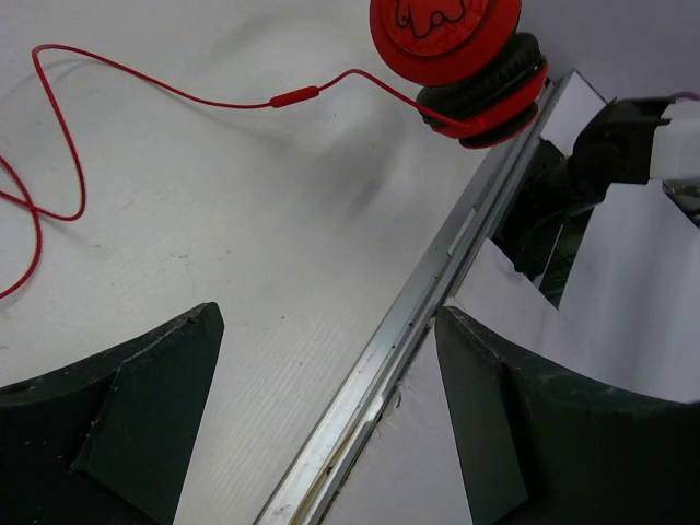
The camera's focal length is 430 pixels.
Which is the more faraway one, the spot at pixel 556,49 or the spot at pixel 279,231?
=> the spot at pixel 556,49
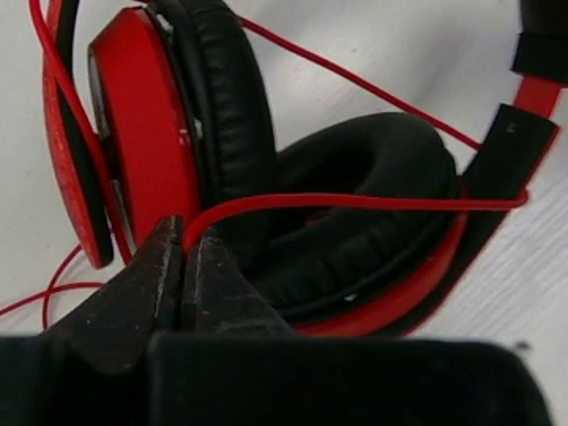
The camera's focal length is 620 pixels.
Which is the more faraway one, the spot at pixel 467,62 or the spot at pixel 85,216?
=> the spot at pixel 467,62
